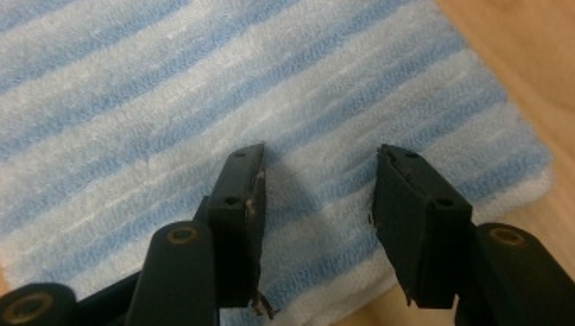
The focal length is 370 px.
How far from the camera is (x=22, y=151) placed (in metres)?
0.123

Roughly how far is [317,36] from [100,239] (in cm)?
10.4

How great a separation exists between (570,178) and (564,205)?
0.011m

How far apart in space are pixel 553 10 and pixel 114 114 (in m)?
0.178

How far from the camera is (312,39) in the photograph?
13.9cm

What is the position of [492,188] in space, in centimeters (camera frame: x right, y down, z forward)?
(6.6, 0.8, 11.8)

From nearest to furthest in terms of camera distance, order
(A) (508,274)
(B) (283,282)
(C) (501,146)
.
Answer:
(A) (508,274)
(B) (283,282)
(C) (501,146)

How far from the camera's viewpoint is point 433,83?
14.2 centimetres

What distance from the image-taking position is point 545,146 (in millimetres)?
136

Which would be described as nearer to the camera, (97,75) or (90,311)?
(90,311)

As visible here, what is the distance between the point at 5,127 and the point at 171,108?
0.057m

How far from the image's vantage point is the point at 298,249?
0.111 m

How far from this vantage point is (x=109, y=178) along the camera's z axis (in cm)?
12.1

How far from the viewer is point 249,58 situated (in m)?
0.141

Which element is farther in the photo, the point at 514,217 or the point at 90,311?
the point at 514,217

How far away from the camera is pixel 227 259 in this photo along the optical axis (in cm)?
7.7

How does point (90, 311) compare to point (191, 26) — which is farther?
point (191, 26)

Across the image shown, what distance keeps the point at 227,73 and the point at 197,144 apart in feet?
0.096

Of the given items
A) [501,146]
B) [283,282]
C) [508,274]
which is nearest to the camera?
[508,274]

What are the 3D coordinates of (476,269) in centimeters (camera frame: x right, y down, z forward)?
(3.5, 2.0, 6.9)

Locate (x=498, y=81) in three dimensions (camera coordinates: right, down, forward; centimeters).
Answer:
(8.2, -3.2, 14.2)

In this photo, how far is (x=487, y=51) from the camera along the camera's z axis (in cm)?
14.8

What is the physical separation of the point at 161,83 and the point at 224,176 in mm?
63
